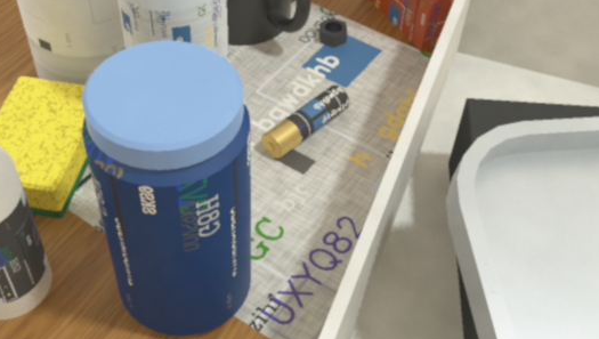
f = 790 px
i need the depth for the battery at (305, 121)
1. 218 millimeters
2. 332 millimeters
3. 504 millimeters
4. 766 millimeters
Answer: 3
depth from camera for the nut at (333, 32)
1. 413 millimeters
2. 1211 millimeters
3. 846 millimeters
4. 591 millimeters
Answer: 4
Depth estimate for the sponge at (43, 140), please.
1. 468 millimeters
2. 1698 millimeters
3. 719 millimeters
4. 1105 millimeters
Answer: 1
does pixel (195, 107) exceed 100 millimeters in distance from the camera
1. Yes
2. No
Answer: 1
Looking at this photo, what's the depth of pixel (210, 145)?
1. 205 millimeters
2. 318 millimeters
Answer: 2
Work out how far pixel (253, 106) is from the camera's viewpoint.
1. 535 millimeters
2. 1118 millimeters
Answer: 1
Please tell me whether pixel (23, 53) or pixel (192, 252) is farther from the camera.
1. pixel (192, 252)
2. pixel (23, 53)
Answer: 2
